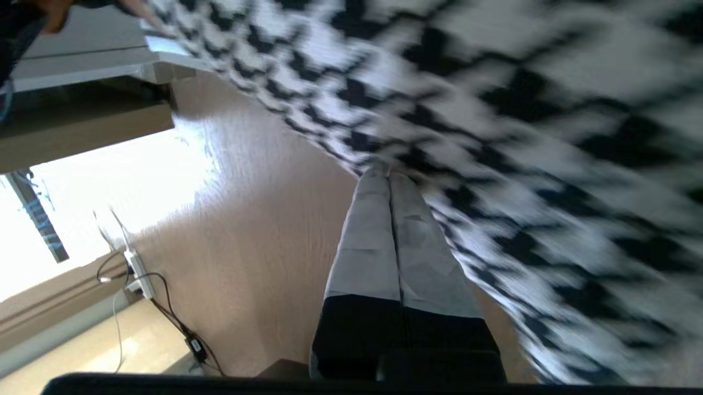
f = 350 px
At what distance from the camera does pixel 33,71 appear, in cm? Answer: 35.4 centimeters
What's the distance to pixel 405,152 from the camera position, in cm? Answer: 14.6 centimeters
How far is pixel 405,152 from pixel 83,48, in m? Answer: 0.397 meters
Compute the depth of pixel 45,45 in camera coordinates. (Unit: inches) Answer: 14.0 inches
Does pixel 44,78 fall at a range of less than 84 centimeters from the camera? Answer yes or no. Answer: yes
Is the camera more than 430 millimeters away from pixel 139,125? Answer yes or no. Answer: yes
